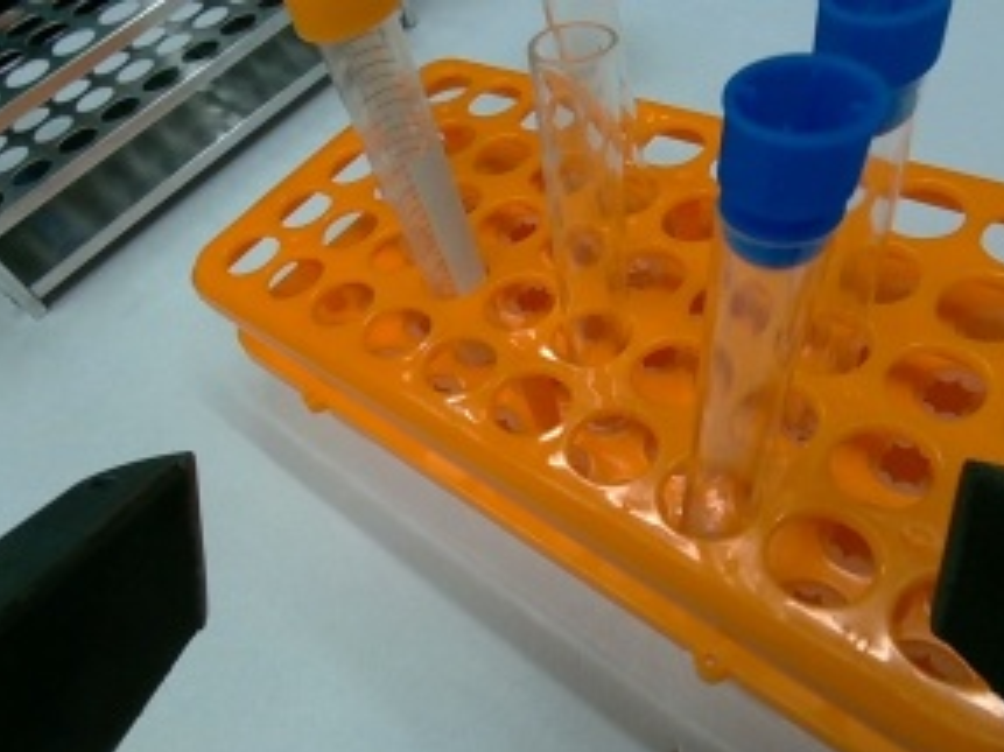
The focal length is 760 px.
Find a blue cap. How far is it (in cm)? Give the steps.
Location: (806, 103)
Edge pixels: (790, 263), (810, 57)
Size in pixels = sqrt((810 - 790)^2 + (263 - 57)^2) = 207 px
Actual size: about 2.3 cm
Distance = focal length * actual size / size in pixels = 760 * 2.3 / 207 = 8.4 cm
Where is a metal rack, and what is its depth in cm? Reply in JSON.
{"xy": [43, 131], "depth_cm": 32.7}
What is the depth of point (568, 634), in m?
0.18
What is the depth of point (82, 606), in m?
0.07
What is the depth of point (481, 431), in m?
0.17
